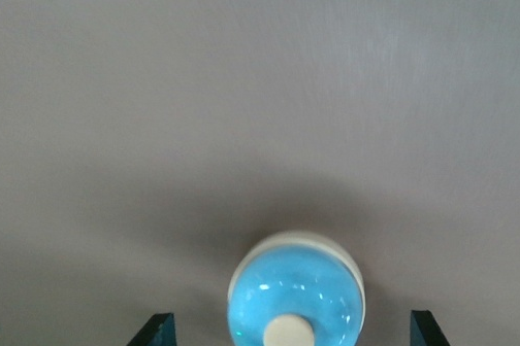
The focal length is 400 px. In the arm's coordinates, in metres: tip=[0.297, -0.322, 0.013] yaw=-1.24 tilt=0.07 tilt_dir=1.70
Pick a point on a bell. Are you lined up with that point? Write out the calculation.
Bell: at (294, 306)
Where the gripper would land: (292, 319)
Offset right in the picture ≈ 0.002 m
Offset up in the picture ≈ 0.011 m
Picture right, in the arm's axes = (cos(yaw), sin(yaw)) = (cos(-1.24), sin(-1.24)) = (0.325, -0.946)
Picture up, in the arm's axes = (-sin(yaw), cos(yaw)) = (0.946, 0.325)
Move = offset right × picture right + offset up × picture up = 0.002 × (0.325, -0.946) + 0.011 × (0.946, 0.325) = (0.011, 0.002) m
Goal = tip + move = (0.297, -0.322) + (0.011, 0.002) = (0.308, -0.320) m
Distance to move = √(0.011² + 0.002²) = 0.011 m
Lined up (within 0.02 m)? 0.011 < 0.02, so yes
